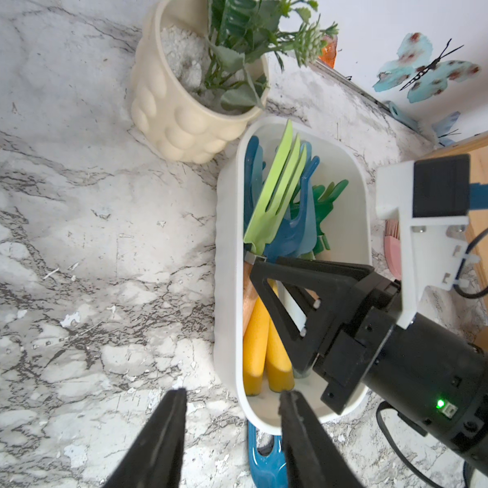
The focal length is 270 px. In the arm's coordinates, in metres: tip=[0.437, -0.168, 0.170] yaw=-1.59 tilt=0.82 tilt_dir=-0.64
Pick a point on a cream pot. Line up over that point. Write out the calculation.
Cream pot: at (176, 114)
Spot straight below the gripper: (133, 344)
Error right in the image ≈ 0.005 m
Error up in the image ≈ 0.152 m
Image right, in the arm's axes = (cos(yaw), sin(yaw)) = (cos(-1.59), sin(-1.59)) = (-0.019, -1.000)
Image up, in the arm's axes = (-sin(yaw), cos(yaw)) = (1.000, -0.019)
Move = error right * image right + error up * image up = 0.005 * (-0.019, -1.000) + 0.152 * (1.000, -0.019) = (0.152, -0.008) m
Goal = tip + move = (0.437, -0.168) + (0.152, -0.008) = (0.589, -0.176) m
Distance to move = sqrt(0.152^2 + (-0.008)^2) = 0.152 m
Lined up before the move (within 0.02 m)? 0.152 >= 0.02, so no
